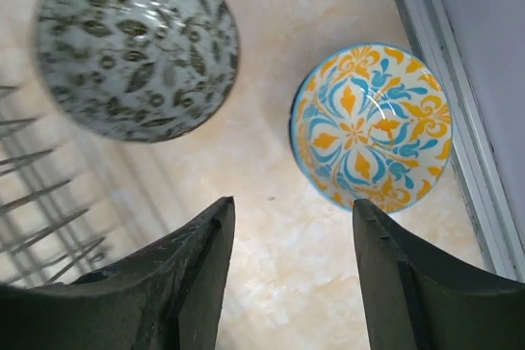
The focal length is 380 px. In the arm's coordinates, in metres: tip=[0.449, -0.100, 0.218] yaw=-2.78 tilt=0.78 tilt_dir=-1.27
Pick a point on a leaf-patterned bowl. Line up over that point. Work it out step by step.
Leaf-patterned bowl: at (137, 40)
Where the gripper would land: (282, 151)
Offset right in the picture ≈ -0.105 m
Offset up in the picture ≈ 0.086 m
Picture right, in the arm's axes = (cos(yaw), sin(yaw)) = (cos(-2.78), sin(-2.78)) = (-0.935, -0.354)
Picture up, in the arm's axes = (-sin(yaw), cos(yaw)) = (0.354, -0.935)
Move = offset right · picture right + offset up · picture up = -0.105 · (-0.935, -0.354) + 0.086 · (0.354, -0.935) = (0.129, -0.043) m
Goal = tip + move = (0.449, -0.100) + (0.129, -0.043) = (0.578, -0.143) m
Length of the move = √(0.129² + (-0.043)²) = 0.136 m
Already lined up (within 0.02 m)? 0.136 ≥ 0.02, so no
